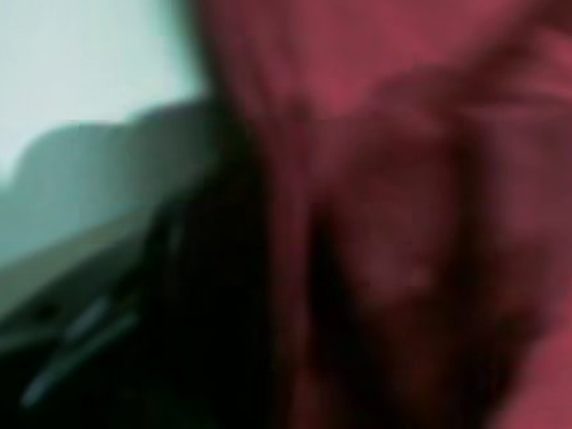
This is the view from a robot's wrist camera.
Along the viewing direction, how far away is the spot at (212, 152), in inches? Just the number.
4.3
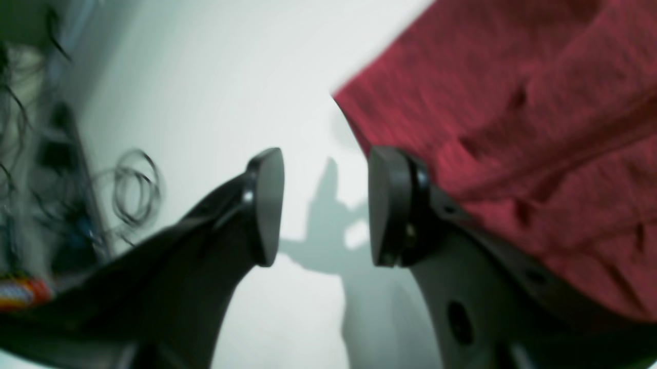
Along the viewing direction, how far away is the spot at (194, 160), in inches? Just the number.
11.9
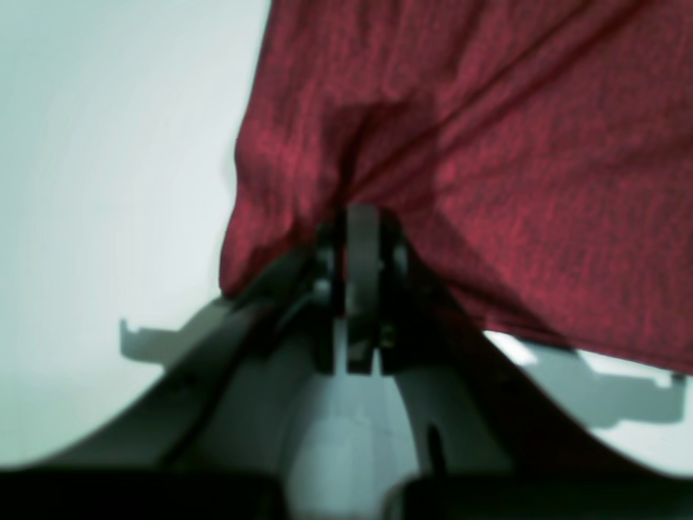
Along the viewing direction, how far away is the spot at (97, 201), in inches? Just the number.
6.0
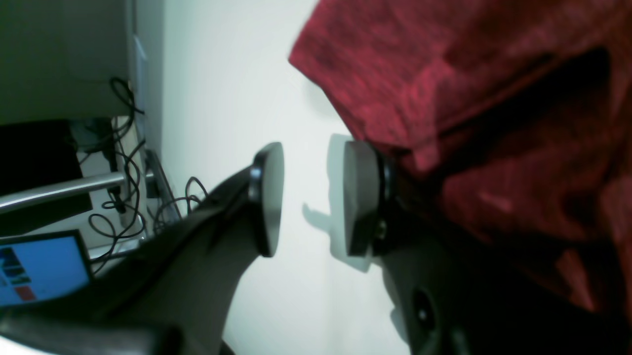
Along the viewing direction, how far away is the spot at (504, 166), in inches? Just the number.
3.3
